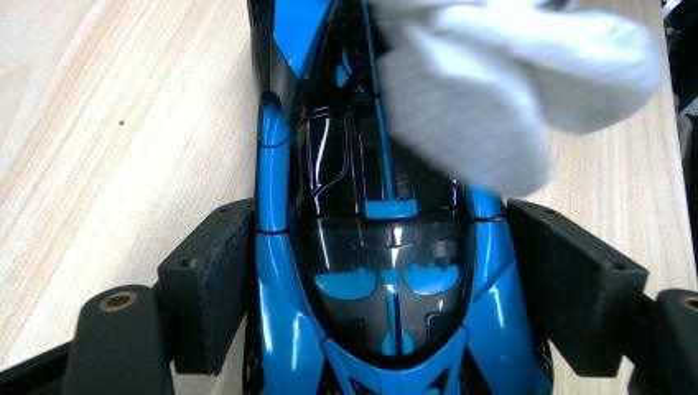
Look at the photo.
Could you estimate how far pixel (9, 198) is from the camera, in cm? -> 11 centimeters
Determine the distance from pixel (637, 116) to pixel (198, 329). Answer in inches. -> 6 inches
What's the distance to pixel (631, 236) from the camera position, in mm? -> 116 millimeters
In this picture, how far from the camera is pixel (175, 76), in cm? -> 13 centimeters
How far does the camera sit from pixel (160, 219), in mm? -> 109 millimeters
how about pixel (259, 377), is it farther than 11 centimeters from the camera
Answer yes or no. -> No
